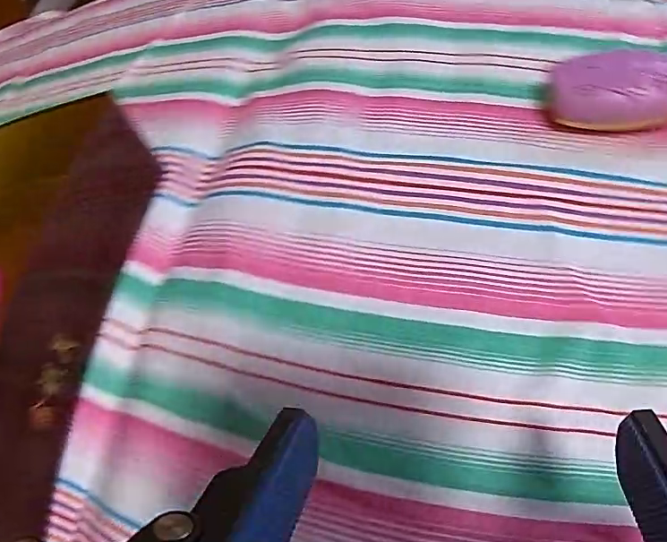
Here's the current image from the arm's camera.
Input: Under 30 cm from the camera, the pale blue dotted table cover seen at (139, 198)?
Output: Pale blue dotted table cover not visible.
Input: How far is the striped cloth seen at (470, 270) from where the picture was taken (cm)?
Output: 19.9 cm.
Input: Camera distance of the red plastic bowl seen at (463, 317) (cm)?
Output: Not in this picture.
